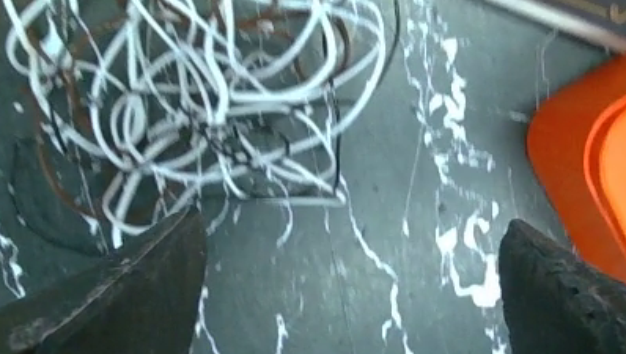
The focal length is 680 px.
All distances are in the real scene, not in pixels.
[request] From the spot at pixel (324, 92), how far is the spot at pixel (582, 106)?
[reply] 10.1cm.
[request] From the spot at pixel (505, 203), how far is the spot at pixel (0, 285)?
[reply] 20.9cm.
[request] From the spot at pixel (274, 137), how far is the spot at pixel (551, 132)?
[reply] 11.1cm.
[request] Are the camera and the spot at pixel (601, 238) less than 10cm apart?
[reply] No.
